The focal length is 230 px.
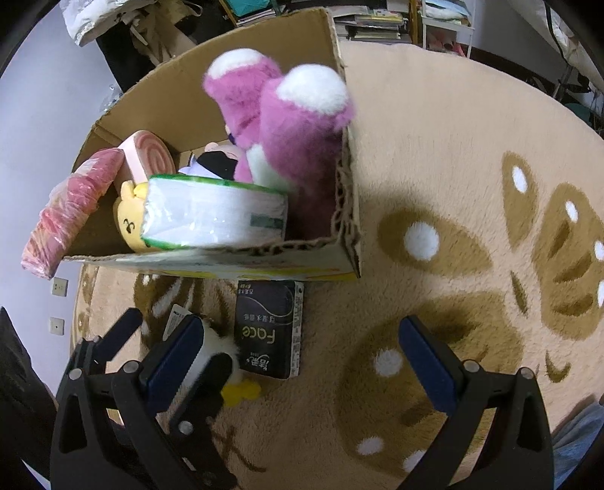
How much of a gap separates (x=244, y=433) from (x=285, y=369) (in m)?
0.092

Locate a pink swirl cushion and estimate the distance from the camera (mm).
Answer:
(149,154), 175 mm

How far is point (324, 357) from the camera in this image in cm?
14.7

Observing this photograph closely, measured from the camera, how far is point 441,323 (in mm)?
129

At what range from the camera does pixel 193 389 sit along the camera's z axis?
91 millimetres

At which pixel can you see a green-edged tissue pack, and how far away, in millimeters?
[214, 212], 76 millimeters

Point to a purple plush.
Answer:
(286, 139)

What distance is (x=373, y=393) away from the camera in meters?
0.132

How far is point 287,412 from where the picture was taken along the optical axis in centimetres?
14.3

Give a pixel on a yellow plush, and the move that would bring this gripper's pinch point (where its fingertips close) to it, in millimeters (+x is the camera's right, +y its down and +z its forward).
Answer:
(128, 222), offset (-134, -57, 13)

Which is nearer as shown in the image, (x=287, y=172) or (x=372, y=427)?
(x=287, y=172)

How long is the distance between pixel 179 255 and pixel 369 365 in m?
0.134

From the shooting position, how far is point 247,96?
0.223ft

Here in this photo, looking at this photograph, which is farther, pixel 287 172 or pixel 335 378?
pixel 335 378

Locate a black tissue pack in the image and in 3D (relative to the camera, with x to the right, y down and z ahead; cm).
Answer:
(270, 328), at (-1.9, 4.8, 13.7)

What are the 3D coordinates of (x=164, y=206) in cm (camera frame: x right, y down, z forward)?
(-4.8, -1.5, 7.0)

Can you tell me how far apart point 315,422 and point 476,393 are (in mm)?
129

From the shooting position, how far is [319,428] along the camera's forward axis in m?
0.134

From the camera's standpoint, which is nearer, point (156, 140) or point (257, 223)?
point (257, 223)

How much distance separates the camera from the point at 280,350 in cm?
13.2

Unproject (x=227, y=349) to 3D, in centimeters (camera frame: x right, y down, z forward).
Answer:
(-4.7, 6.4, 13.5)

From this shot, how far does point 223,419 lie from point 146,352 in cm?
11.0
